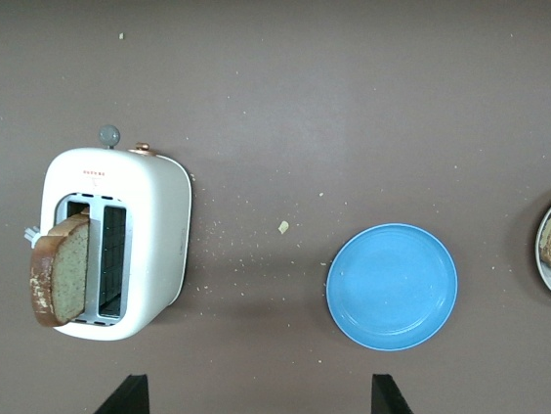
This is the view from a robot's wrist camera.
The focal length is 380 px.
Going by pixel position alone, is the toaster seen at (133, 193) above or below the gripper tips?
above

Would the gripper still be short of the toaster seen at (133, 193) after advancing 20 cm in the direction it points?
yes

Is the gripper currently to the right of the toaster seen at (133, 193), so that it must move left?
yes

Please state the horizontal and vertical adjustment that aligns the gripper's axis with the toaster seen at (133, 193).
left by 15.7 cm / up by 9.0 cm

